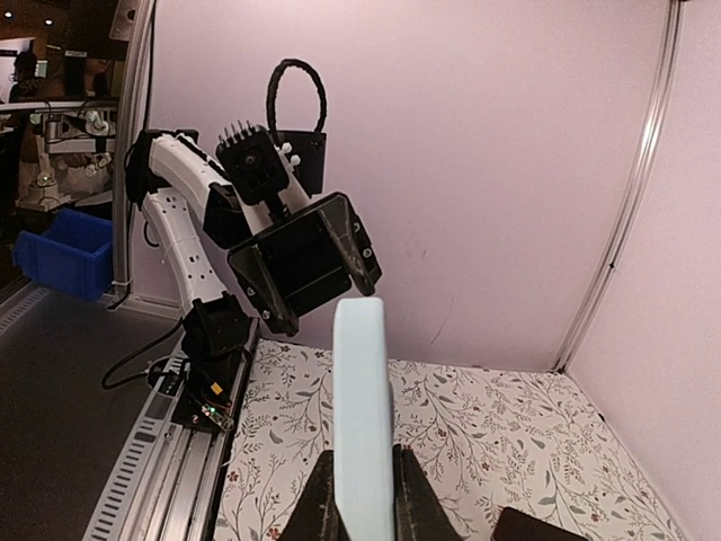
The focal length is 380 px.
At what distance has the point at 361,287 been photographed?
219 millimetres

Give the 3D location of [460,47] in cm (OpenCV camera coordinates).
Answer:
(17.1, -38.5, 58.2)

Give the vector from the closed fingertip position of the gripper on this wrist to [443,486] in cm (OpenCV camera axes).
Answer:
(11.0, 24.8, 37.0)

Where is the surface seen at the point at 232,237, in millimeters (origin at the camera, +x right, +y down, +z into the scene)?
(-132, -31, 375)

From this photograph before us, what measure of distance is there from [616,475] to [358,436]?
0.707 m

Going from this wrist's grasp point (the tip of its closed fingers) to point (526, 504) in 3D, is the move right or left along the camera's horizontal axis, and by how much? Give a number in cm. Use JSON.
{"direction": "right", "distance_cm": 23.5}

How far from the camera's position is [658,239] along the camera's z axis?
24.67 inches

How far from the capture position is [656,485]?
1.574ft

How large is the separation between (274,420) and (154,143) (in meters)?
0.431

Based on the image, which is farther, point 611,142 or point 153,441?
point 611,142

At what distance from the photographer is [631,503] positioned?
445 millimetres

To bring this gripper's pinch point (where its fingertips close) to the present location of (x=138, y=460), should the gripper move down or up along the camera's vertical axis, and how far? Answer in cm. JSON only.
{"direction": "down", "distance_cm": 18.6}

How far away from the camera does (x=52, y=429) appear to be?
0.362 metres

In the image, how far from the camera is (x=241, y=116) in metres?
0.602

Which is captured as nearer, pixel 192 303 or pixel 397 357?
pixel 192 303

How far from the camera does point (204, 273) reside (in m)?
0.499

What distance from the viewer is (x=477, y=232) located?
2.369ft

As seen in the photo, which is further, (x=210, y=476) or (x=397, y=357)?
(x=397, y=357)

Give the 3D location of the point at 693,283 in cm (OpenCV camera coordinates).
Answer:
(60.9, 2.8, 52.4)

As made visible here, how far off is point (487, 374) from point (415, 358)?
16.4cm

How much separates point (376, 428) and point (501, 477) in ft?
1.790

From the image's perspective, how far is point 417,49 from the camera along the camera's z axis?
580 mm

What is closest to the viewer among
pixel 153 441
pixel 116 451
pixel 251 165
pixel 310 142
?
pixel 251 165

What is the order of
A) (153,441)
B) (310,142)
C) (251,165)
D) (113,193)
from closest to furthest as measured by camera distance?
1. (251,165)
2. (310,142)
3. (153,441)
4. (113,193)

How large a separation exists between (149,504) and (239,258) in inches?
12.87

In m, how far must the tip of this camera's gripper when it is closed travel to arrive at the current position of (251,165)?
0.197

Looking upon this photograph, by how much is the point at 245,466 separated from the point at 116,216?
51.0 cm
